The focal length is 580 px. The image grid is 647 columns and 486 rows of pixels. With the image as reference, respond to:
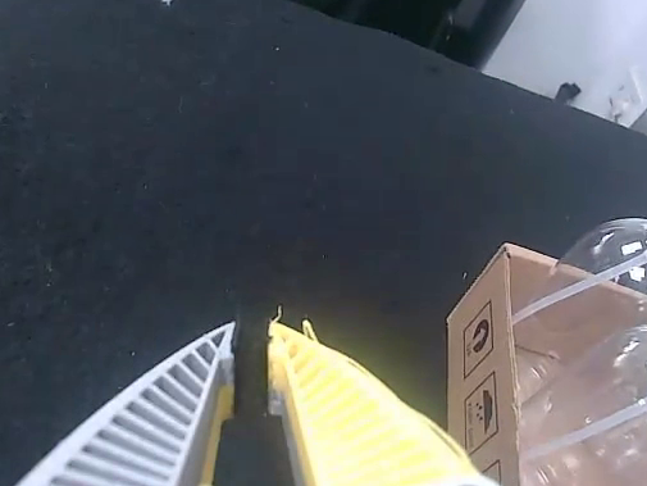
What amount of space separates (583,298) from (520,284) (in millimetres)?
46

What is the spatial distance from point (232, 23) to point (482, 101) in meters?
0.183

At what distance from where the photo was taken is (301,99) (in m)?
0.353

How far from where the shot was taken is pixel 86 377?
0.687ft

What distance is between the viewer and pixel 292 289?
0.262m

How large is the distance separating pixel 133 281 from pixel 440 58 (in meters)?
0.302

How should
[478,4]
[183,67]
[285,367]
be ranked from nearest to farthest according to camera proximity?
[285,367] → [183,67] → [478,4]

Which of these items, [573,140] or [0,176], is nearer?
[0,176]

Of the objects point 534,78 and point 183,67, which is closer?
point 183,67

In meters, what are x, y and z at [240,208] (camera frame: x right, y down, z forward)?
(-0.041, -0.017, 0.282)

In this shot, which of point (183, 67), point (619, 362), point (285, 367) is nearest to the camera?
point (285, 367)

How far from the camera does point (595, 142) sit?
0.425 meters

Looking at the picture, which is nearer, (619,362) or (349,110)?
(619,362)

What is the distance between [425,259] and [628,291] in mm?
125

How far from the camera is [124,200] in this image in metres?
0.264

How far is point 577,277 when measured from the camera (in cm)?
19.2

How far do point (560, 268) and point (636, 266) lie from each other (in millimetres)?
26

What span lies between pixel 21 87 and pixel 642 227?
0.282 meters

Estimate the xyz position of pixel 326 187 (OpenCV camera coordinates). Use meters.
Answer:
(0.001, -0.030, 0.310)

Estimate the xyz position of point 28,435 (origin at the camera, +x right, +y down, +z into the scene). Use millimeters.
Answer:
(-98, 64, 192)

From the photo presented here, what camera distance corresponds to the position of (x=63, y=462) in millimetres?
83

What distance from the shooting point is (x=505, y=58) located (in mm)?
2001

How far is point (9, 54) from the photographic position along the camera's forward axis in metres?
0.300
